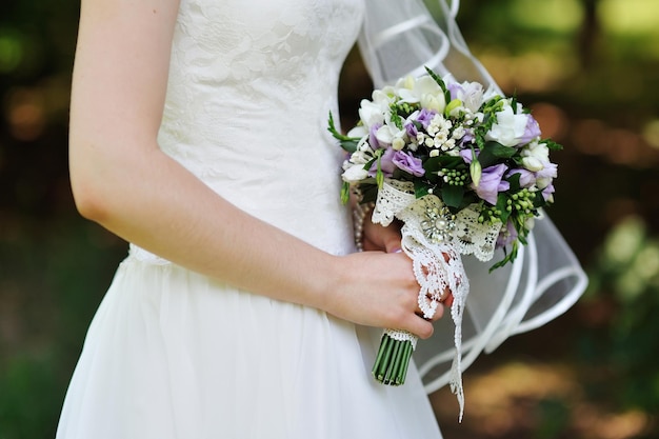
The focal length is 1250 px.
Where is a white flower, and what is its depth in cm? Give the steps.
Pixel: (422, 93)
Edge pixels: (396, 84), (445, 101)
Size in the image = √((445 - 396)² + (101 - 84)²) = 52 px
Real size ≈ 5.0 cm
Depth = focal length × real size / size in the image = 1250 × 5.0 / 52 = 120.2 cm
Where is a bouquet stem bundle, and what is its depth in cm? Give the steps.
Pixel: (392, 360)
Edge pixels: (386, 383), (397, 340)
Size in the image = √((397 - 386)² + (383 - 340)²) = 44 px
Real size ≈ 4.2 cm
Depth = focal length × real size / size in the image = 1250 × 4.2 / 44 = 119.3 cm
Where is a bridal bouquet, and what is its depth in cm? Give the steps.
Pixel: (445, 186)
Edge pixels: (401, 382), (455, 82)
Size in the image = √((455 - 401)² + (382 - 82)²) = 305 px
Real size ≈ 28.6 cm
Depth = focal length × real size / size in the image = 1250 × 28.6 / 305 = 117.2 cm
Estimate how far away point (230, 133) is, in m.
1.15
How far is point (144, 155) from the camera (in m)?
1.02
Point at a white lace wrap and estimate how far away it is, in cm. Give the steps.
Pixel: (437, 254)
Edge pixels: (412, 184), (460, 416)
Size in the image = √((460 - 412)² + (416 - 184)²) = 237 px
Real size ≈ 22.4 cm
Depth = focal length × real size / size in the image = 1250 × 22.4 / 237 = 118.1 cm
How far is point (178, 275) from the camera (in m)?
1.14
